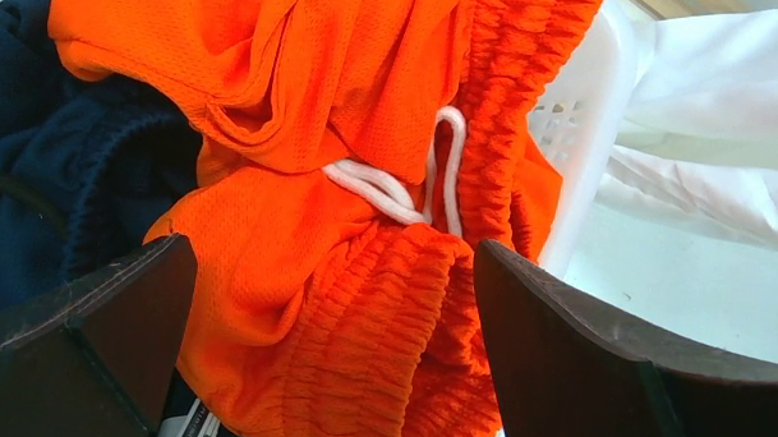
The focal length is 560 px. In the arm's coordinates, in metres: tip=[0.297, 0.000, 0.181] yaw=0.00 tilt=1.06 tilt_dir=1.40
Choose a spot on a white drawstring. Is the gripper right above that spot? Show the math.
White drawstring: at (400, 187)
Where the gripper would land: (303, 251)
Offset right in the picture ≈ 0.038 m
Offset up in the picture ≈ 0.024 m
Picture right, in the arm's axes = (cos(yaw), sin(yaw)) = (cos(0.00), sin(0.00)) = (1.000, 0.000)
Picture up, in the arm's axes = (-sin(yaw), cos(yaw)) = (0.000, 1.000)
Move = offset right × picture right + offset up × picture up = 0.038 × (1.000, 0.000) + 0.024 × (0.000, 1.000) = (0.038, 0.024) m
Goal = tip + move = (0.297, 0.000) + (0.038, 0.024) = (0.335, 0.024) m
Distance to move = √(0.038² + 0.024²) = 0.045 m
Lined up (within 0.02 m)? 0.045 ≥ 0.02, so no
